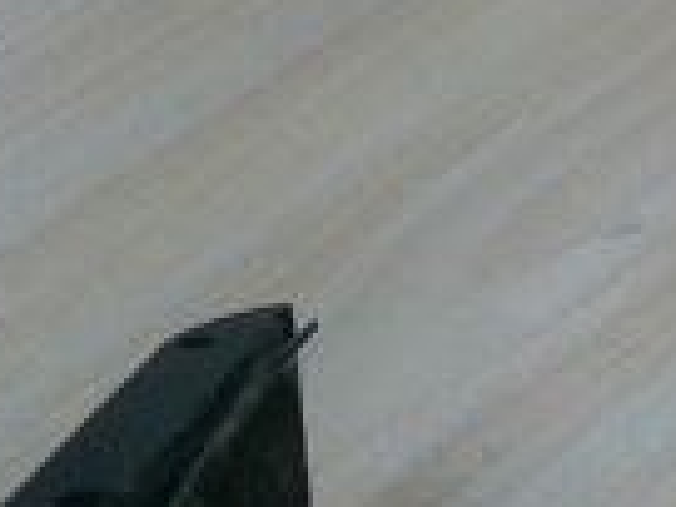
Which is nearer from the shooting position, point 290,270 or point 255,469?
point 255,469

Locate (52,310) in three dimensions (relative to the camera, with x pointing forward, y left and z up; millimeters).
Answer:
(142, 34, -7)

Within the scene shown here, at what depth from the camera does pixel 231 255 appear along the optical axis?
0.14m

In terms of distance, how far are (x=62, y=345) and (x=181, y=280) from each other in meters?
0.02

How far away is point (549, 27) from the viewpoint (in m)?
0.15

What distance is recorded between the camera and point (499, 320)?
132 mm

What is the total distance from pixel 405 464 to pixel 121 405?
47 mm

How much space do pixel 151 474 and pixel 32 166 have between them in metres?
0.09

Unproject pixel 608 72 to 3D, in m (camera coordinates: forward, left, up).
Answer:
(0.149, -0.038, 0.026)

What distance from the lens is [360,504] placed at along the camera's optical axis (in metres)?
0.12

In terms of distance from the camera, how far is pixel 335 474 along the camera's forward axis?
12.5 cm

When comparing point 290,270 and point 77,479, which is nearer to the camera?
point 77,479

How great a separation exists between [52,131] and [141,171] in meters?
0.01

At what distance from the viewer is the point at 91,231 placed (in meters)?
0.15

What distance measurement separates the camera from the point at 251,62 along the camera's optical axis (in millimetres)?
160

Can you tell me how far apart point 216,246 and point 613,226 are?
0.166 feet

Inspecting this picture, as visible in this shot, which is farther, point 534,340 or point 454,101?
point 454,101

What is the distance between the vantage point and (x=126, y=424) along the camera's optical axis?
3.23 inches

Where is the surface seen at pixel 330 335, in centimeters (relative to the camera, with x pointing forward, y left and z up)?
(13.5, 0.0, -1.0)

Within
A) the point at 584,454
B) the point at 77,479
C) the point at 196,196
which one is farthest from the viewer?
the point at 196,196

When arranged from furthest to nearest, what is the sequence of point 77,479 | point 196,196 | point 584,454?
point 196,196 > point 584,454 > point 77,479

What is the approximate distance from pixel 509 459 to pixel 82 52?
8.6 centimetres

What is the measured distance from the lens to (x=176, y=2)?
0.17m
